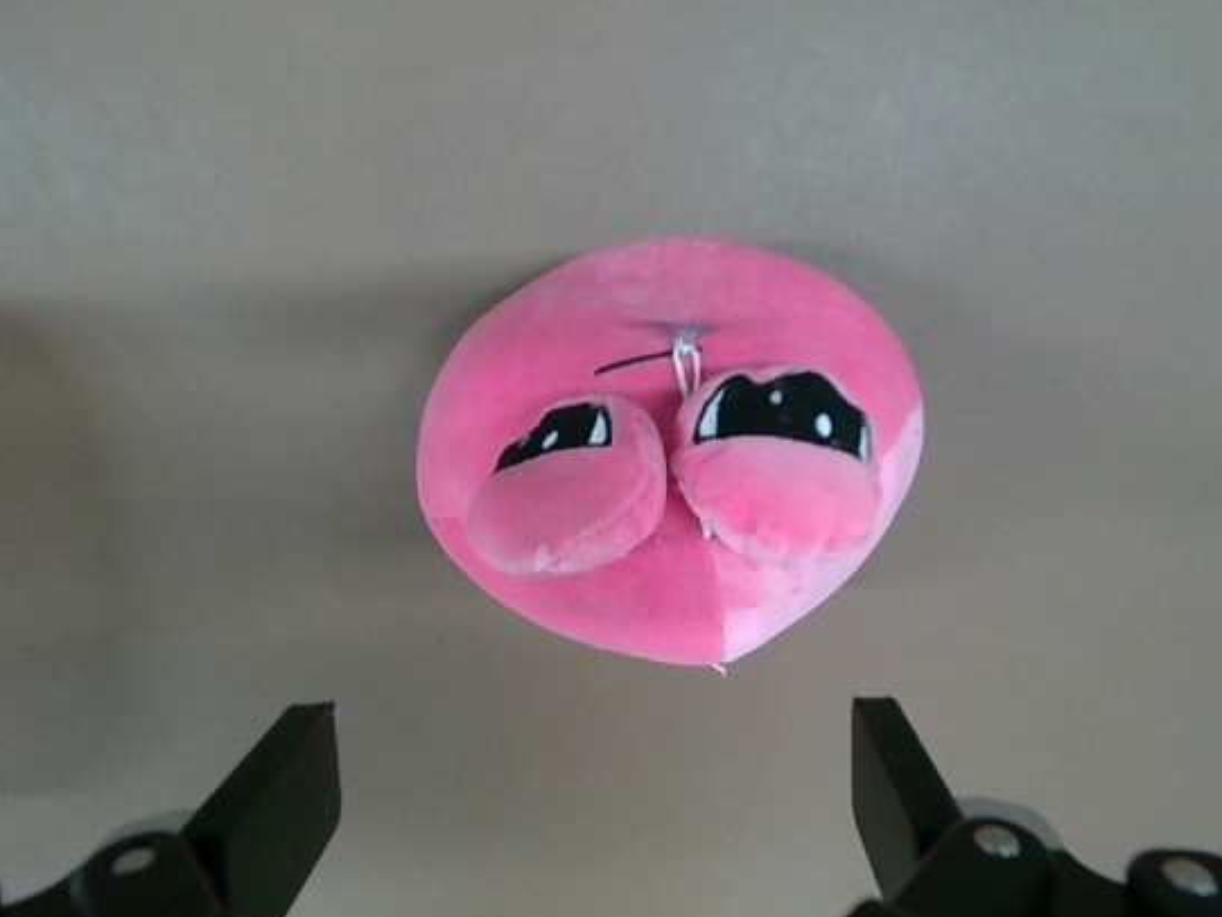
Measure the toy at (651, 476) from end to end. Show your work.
Actual size ≈ 14.7 cm
Edges: (572, 635), (764, 251)
Size in pixels = √((764 - 572)² + (635 - 251)²) = 429 px
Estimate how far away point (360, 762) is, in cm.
44.2
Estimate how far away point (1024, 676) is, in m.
0.417
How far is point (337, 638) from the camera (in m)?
0.427
